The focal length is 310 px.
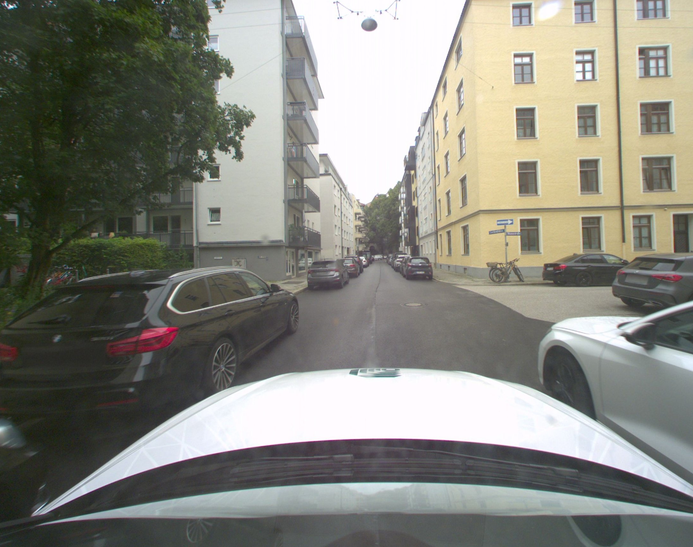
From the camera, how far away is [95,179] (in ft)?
26.0

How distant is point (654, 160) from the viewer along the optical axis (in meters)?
16.0

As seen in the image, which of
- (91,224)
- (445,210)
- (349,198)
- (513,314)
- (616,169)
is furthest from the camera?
(349,198)

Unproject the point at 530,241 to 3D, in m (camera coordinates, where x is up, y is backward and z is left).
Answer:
(1.79, -17.05, -10.67)

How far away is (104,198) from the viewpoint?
23.9 feet

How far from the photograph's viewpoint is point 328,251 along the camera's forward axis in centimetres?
4144

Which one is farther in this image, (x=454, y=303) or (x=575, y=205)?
(x=575, y=205)

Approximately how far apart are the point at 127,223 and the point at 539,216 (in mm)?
30109

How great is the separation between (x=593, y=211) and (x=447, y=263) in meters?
11.3

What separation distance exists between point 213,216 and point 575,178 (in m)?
22.0

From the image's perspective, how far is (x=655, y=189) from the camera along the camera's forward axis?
16.1m

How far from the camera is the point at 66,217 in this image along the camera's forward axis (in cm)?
739

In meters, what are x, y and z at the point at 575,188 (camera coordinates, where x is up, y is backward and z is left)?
(4.78, -16.42, -13.15)

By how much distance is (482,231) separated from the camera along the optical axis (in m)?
17.1

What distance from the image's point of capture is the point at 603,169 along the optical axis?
1620 cm

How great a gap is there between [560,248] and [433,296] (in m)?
11.5

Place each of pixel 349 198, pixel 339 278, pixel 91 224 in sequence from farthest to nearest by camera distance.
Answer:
pixel 349 198 → pixel 339 278 → pixel 91 224

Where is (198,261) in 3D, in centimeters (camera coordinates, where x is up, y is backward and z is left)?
(81, -2020, 921)

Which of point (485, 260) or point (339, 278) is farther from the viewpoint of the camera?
point (485, 260)

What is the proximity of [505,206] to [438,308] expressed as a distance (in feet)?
39.2

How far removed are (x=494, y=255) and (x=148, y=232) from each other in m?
23.0

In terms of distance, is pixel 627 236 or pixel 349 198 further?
pixel 349 198

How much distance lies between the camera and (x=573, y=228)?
16579 mm
